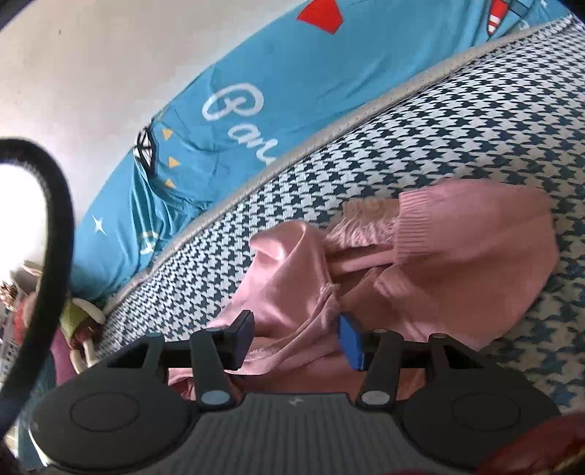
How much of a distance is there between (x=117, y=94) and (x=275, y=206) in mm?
369

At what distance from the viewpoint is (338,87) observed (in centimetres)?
30.8

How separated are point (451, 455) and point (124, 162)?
1.698 ft

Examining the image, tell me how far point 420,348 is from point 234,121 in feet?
1.175

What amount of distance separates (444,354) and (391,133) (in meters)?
0.261

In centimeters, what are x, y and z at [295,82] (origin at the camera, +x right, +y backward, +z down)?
(0.1, -30.7, -22.4)

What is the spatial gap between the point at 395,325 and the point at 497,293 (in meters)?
0.062

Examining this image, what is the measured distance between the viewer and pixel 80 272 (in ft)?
1.689

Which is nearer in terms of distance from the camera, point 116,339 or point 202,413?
point 202,413

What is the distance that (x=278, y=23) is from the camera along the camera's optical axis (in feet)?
0.876

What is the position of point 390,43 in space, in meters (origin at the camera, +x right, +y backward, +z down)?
(0.126, -0.263, -0.276)

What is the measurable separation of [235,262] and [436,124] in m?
0.273

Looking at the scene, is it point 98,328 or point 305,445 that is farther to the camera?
point 98,328

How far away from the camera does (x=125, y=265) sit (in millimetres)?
493

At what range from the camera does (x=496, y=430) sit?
0.117ft

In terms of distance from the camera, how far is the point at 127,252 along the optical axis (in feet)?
1.552

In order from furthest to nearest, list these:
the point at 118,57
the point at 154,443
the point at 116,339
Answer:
the point at 116,339 → the point at 118,57 → the point at 154,443

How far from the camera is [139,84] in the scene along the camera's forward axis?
1.126 feet

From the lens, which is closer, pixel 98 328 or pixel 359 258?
pixel 359 258

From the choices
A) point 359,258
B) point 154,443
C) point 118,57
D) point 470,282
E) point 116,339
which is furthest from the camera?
point 116,339

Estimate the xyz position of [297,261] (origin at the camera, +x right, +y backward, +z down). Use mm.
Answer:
(2, -167, 5)

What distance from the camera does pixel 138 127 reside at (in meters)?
0.400

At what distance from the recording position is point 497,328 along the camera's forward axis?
0.113 m
